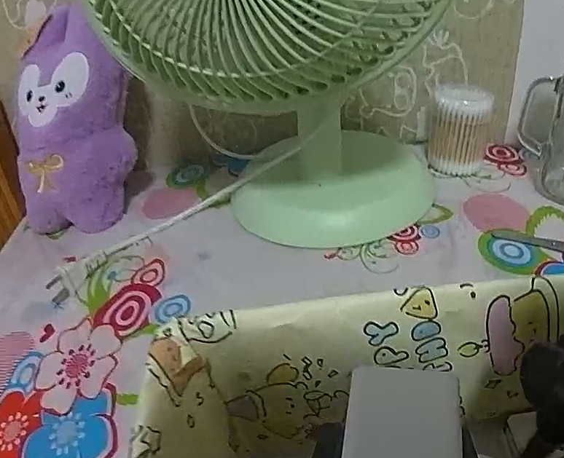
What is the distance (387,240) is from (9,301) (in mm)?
326

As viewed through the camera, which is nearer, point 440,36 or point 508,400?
point 508,400

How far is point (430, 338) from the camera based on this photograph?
14.7 centimetres

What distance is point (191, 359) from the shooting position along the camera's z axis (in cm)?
14.5

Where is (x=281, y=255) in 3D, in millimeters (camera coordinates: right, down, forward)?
(0, 20, 329)

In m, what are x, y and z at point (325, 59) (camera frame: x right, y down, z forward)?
(0.019, -0.091, 0.228)

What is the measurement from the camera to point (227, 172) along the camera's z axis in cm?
44.7

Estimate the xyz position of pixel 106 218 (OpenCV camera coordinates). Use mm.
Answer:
(-165, -16, 398)

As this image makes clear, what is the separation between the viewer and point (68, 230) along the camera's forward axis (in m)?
0.419

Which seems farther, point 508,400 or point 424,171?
point 424,171

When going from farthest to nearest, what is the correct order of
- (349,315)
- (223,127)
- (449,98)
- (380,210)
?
(223,127) → (449,98) → (380,210) → (349,315)

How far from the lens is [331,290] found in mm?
291

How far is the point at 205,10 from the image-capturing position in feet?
0.678

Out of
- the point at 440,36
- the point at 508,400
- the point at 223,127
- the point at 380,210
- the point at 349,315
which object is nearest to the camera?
the point at 349,315

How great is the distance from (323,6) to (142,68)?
0.120 m

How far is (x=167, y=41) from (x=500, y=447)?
26.4 centimetres

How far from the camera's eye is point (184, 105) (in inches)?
17.67

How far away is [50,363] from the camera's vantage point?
10.83 inches

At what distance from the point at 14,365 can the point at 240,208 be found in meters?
0.219

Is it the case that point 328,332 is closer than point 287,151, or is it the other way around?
point 328,332

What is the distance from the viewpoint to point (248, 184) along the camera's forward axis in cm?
38.0

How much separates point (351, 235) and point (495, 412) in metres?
0.181

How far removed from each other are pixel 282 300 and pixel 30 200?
0.283 metres
